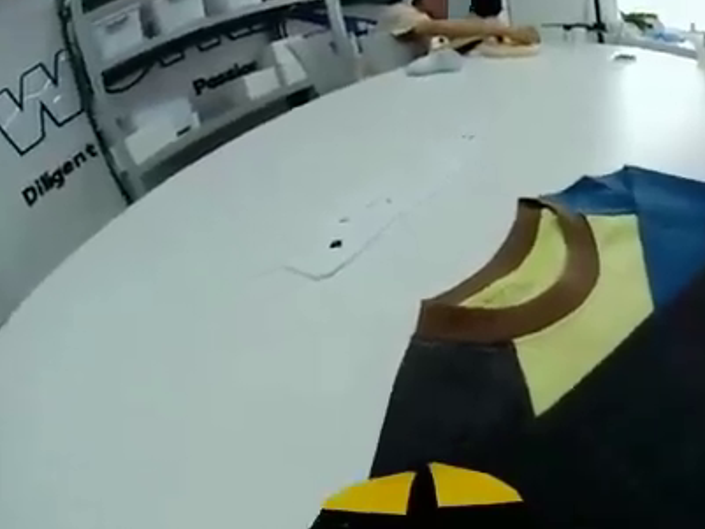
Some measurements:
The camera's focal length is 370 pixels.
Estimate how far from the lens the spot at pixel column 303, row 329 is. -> 22.0 cm
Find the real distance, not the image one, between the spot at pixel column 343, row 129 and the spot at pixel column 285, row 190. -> 21.9 cm
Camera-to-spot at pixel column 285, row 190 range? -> 41.8 cm
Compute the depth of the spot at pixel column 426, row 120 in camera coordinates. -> 50.9 cm
